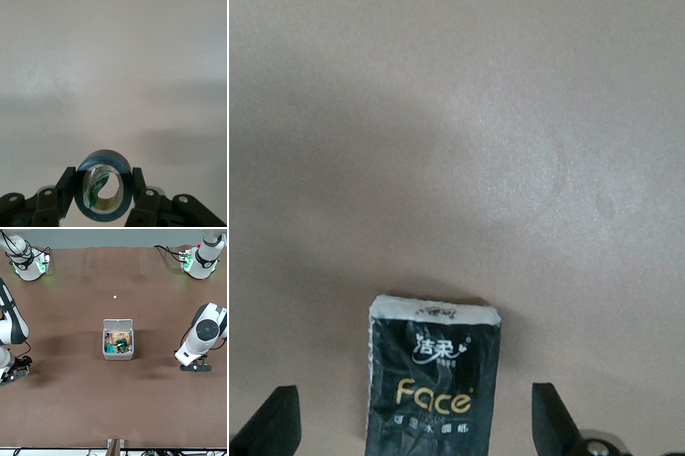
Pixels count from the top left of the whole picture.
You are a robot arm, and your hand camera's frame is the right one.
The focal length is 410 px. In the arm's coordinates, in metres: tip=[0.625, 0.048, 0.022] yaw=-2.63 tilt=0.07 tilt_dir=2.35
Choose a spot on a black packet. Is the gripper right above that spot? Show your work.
Black packet: at (431, 399)
Going straight down, the gripper lands at: (416, 393)
Gap right in the image ≈ 0.006 m
Gap up in the image ≈ 0.000 m
Image right, in the arm's axes = (cos(yaw), sin(yaw)) = (cos(-2.63), sin(-2.63)) = (-0.872, -0.490)
Image up, in the arm's axes = (-sin(yaw), cos(yaw)) = (0.490, -0.872)
Move = gap right · image right + gap up · image up = 0.006 · (-0.872, -0.490) + 0.000 · (0.490, -0.872) = (-0.005, -0.003) m
Target = tip + move = (0.625, 0.048) + (-0.005, -0.003) = (0.620, 0.045) m
Distance to move = √((-0.005)² + (-0.003)²) = 0.006 m
Lined up (within 0.02 m)? 0.006 < 0.02, so yes
